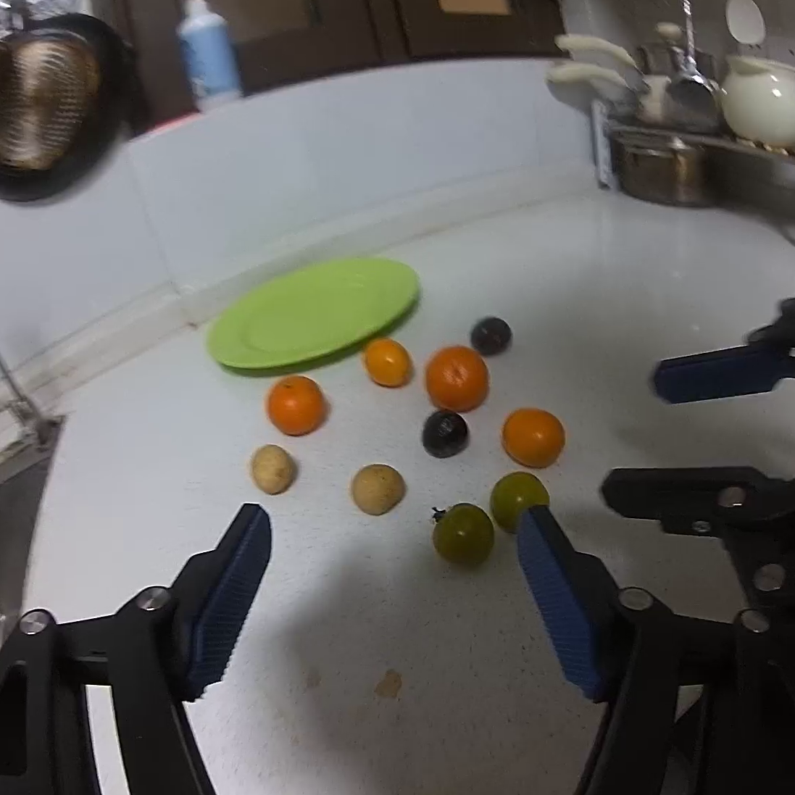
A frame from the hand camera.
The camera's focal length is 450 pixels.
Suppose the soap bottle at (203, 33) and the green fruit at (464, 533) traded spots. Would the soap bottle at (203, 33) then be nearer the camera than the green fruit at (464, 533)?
yes
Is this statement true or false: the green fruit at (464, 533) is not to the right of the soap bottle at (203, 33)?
false
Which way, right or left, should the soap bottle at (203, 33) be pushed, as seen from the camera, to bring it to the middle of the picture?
right
